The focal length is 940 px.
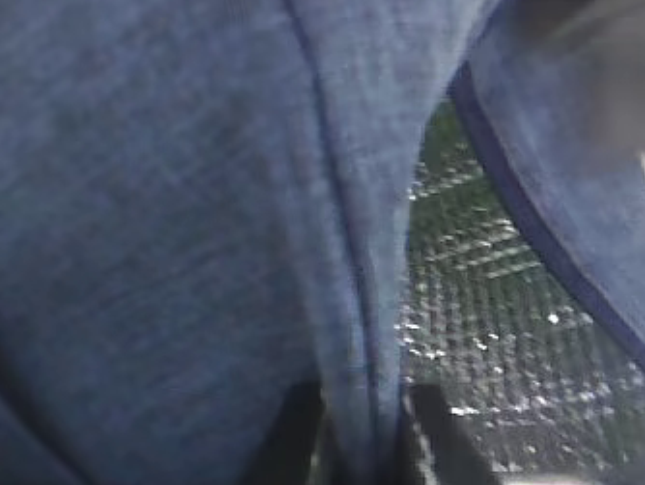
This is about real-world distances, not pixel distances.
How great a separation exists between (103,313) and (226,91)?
33 millimetres

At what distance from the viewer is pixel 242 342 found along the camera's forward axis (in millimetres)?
111

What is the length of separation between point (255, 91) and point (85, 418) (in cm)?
4.9

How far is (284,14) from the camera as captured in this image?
0.319ft

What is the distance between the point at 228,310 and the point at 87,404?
0.024 meters

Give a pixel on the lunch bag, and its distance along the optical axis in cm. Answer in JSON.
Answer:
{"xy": [118, 118], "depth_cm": 10.7}

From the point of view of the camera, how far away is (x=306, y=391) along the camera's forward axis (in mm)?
108

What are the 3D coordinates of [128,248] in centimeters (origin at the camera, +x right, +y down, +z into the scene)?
(-2.3, 0.1, 11.2)

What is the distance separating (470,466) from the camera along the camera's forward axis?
9.7cm

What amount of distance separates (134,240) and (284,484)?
36 millimetres

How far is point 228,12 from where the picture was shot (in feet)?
0.326

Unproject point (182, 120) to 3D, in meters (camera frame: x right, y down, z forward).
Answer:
(-0.015, -0.013, 0.105)

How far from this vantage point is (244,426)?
4.51 inches

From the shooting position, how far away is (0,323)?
120mm

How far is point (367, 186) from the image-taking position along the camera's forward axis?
0.097m
